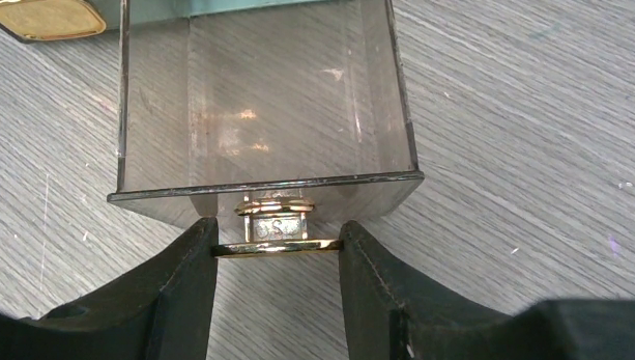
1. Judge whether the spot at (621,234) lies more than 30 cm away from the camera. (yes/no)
no
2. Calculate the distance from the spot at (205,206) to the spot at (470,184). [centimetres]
approx. 10.3 cm
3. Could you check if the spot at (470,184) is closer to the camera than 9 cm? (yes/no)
no
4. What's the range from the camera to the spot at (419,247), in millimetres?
approx. 173 mm
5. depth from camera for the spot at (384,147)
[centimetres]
approx. 16.4 cm
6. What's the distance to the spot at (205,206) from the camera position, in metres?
approx. 0.133 m
